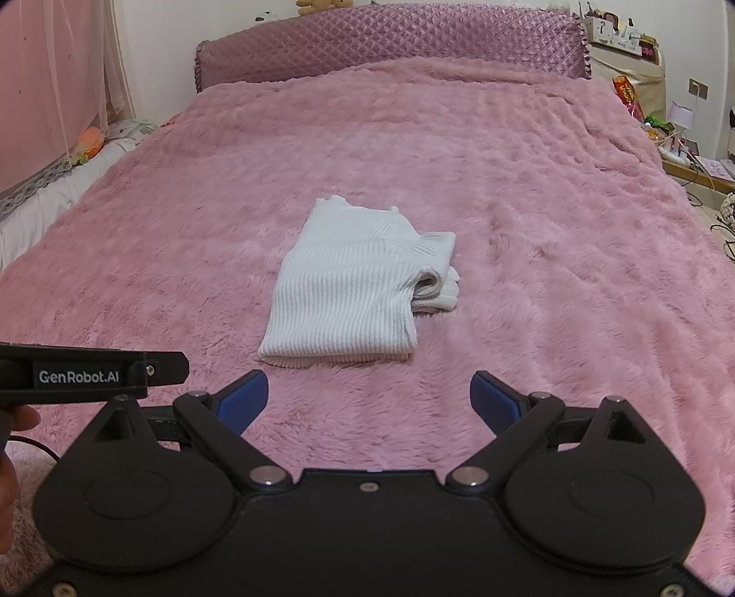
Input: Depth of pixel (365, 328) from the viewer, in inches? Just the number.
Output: 12.3
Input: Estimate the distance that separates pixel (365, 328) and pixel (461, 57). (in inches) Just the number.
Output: 56.8
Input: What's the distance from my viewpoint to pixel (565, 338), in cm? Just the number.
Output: 30.1
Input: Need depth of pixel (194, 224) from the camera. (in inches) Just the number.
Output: 22.8
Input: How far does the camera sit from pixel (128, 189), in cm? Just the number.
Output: 84.2
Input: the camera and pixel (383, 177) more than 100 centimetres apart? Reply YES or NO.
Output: NO
